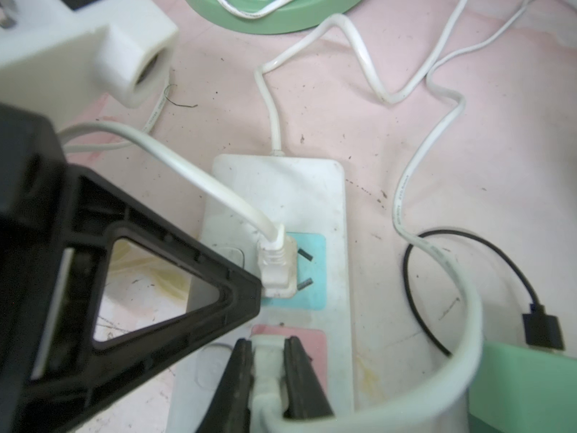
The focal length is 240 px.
Q: If I'm looking through this camera, how far away is the point at (x=360, y=231)?
1. 0.293 m
2. 0.046 m
3. 0.158 m
4. 0.085 m
A: 3. 0.158 m
Q: Camera-to-point at (x=217, y=30) range?
1. 0.457 m
2. 0.213 m
A: 2. 0.213 m
Q: Are the camera and the white plug seen at (x=269, y=359) less than 0.056 m apart?
1. Yes
2. No
A: 2. No
Q: Which of these two is further from the camera: the white power strip seen at (x=296, y=195), the point at (x=103, y=344)?
1. the point at (x=103, y=344)
2. the white power strip seen at (x=296, y=195)
A: 2. the white power strip seen at (x=296, y=195)
Q: How much is the distance from the point at (x=309, y=34) to the white plug seen at (x=269, y=359)?
1. 0.099 m
2. 0.021 m
3. 0.215 m
4. 0.045 m
A: 3. 0.215 m
Q: What's the range from the camera to the point at (x=296, y=26)?
1. 0.331 m
2. 0.204 m
A: 2. 0.204 m
Q: How far is the point at (x=296, y=26) away from the white power strip seen at (x=296, y=195)?
1. 0.295 m
2. 0.105 m
3. 0.209 m
4. 0.148 m
A: 4. 0.148 m
